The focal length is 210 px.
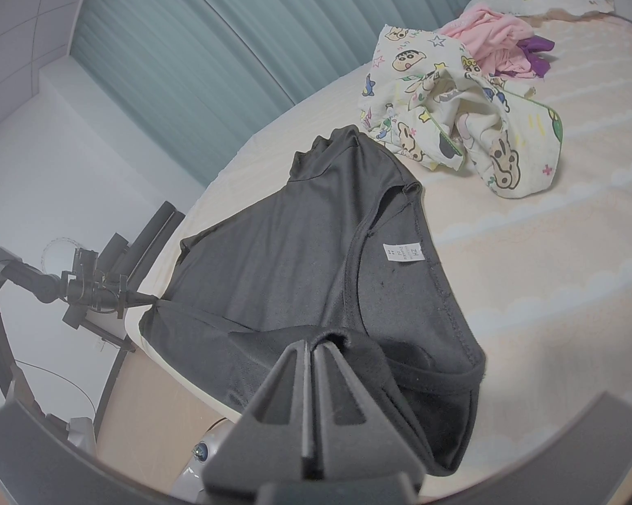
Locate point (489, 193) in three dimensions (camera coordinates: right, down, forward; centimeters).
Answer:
(15.6, -4.9, 15.4)

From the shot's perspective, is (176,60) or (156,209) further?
(156,209)

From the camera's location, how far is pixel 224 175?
978 millimetres

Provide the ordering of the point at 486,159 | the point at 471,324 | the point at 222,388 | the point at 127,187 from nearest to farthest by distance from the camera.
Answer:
the point at 471,324 → the point at 486,159 → the point at 222,388 → the point at 127,187

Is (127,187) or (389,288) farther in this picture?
(127,187)

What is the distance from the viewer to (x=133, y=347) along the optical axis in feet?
5.256

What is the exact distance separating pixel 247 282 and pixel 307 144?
38.9 centimetres

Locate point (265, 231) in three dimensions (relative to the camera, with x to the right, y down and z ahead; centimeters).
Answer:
(-8.0, -3.3, 33.0)

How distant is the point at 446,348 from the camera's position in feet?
0.374

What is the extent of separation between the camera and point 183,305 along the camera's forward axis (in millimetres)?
345

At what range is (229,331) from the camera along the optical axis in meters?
0.230

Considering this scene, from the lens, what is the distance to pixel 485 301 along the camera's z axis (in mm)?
117

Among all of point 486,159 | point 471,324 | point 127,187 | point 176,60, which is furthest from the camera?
point 127,187

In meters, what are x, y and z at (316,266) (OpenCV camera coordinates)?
(0.001, 0.015, 0.220)

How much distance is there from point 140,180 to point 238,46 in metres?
1.725

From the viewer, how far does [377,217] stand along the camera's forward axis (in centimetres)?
21.6

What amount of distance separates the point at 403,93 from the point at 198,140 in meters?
2.303

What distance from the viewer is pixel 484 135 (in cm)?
13.2

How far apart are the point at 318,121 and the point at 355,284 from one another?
59.1cm

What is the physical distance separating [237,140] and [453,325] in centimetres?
215.7

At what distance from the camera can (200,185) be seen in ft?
7.732

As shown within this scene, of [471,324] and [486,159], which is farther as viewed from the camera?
[486,159]

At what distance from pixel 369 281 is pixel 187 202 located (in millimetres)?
2679
